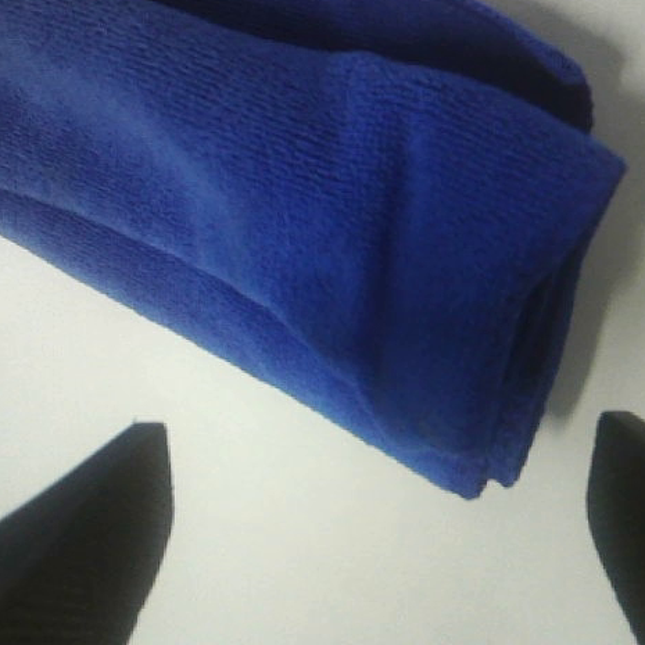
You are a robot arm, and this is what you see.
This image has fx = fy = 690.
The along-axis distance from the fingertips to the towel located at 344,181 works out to 1.9 centimetres.
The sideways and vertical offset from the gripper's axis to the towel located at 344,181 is 0.5 centimetres to the left and 4.6 centimetres up.
